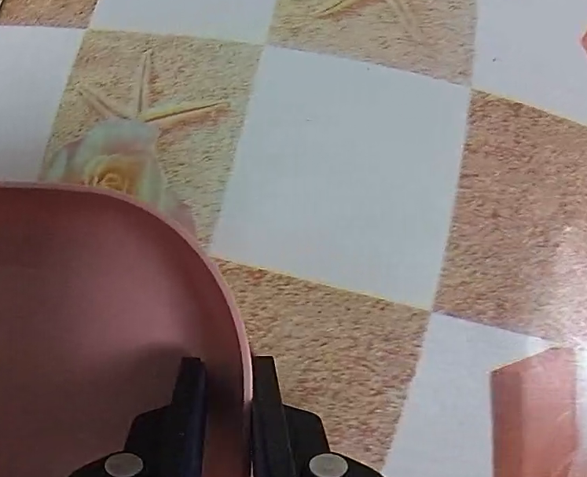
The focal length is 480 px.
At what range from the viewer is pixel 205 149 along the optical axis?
0.137 metres

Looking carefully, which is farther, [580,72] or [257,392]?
[580,72]

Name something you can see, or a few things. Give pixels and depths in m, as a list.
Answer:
- checkered tablecloth (365, 119): 0.134 m

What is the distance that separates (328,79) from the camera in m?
0.136

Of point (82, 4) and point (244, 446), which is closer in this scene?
point (244, 446)

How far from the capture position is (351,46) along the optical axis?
13.7 cm

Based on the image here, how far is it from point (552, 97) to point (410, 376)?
0.308 ft

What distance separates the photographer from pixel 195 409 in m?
0.095

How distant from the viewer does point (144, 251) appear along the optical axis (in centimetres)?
12.8

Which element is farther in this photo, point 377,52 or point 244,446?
point 377,52

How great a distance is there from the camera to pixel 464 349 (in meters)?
0.126

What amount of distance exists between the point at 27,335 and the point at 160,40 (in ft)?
0.332

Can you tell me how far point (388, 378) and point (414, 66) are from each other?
3.51 inches

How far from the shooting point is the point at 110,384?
125 mm

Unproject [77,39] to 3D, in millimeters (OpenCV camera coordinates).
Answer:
(-72, -69, 144)

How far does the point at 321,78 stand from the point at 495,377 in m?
0.098

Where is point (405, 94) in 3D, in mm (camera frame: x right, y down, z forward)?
(33, -41, 134)

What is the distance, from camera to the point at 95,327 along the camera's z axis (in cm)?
12.7
